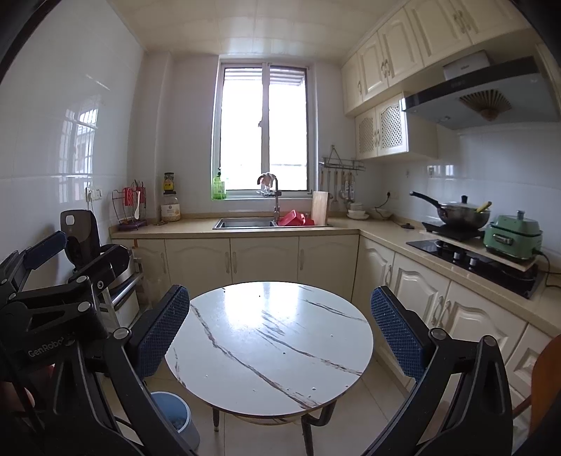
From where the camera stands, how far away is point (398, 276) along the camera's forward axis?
1.05 meters

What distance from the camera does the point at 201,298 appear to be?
0.71 meters

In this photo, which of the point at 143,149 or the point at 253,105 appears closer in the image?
the point at 143,149

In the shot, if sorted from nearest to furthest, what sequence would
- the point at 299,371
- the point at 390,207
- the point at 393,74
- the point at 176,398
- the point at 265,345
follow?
the point at 299,371 → the point at 265,345 → the point at 176,398 → the point at 393,74 → the point at 390,207

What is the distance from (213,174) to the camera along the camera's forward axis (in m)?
1.93

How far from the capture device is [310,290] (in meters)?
0.80

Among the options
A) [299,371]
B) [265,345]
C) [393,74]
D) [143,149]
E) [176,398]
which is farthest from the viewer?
[143,149]

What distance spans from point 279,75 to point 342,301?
2.38m

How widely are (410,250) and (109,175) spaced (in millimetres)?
2017

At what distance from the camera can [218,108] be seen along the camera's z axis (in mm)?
1900

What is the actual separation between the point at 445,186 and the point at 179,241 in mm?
1937

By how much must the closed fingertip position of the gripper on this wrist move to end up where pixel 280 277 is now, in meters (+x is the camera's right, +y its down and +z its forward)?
(0.027, 0.314, 1.338)

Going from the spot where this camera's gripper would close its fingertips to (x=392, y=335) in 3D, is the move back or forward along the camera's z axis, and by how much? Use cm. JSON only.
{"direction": "back", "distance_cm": 4.4}

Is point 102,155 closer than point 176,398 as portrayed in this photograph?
No

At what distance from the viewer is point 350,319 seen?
609 millimetres

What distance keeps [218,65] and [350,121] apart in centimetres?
156.8

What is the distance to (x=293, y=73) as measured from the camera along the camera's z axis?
203.0 centimetres

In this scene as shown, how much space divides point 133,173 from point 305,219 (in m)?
1.56

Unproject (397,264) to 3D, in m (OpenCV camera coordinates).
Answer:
(0.681, 0.212, 1.063)

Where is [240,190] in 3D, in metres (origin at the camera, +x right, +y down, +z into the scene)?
(-0.353, -0.347, 2.039)

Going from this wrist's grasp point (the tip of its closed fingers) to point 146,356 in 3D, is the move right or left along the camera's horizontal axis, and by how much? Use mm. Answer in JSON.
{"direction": "left", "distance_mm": 54}

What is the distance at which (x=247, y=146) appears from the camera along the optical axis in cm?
203.2

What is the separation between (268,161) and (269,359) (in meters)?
1.89

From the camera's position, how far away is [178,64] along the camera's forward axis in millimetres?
1627

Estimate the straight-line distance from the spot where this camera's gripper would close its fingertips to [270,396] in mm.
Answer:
368

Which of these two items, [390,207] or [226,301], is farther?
[390,207]

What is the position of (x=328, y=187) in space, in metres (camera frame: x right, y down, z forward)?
(0.514, -0.390, 2.063)
